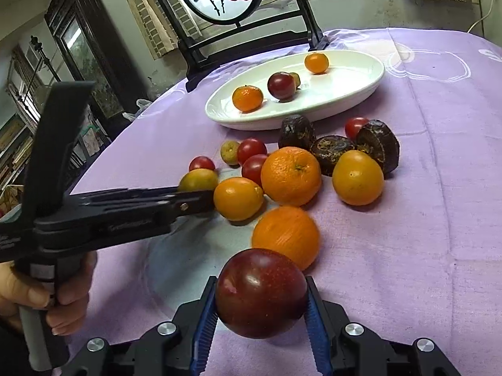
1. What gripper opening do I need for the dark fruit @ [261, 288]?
3.8 centimeters
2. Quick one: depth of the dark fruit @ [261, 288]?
9.3 centimeters
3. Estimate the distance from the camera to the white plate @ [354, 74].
29.3 centimeters
